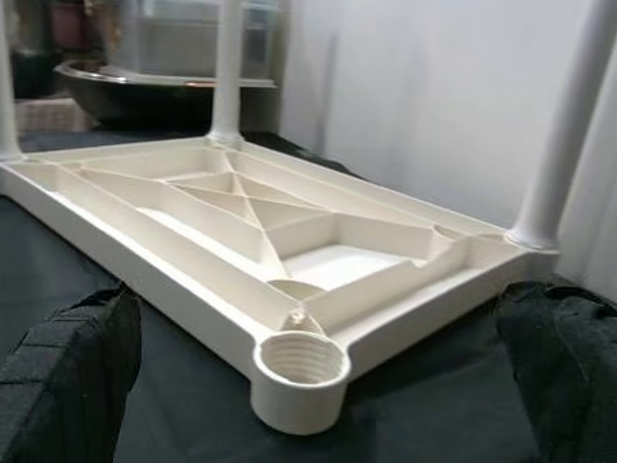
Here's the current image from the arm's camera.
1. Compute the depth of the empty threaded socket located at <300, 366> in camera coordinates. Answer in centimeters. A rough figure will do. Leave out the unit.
30
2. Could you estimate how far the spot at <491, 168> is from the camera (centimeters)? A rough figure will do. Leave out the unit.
63
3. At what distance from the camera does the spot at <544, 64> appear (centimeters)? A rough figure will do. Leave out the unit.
57
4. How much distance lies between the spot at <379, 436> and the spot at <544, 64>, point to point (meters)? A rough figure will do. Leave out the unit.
0.43
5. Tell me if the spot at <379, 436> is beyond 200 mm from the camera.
yes
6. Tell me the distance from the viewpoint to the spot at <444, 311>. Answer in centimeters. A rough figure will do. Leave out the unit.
42
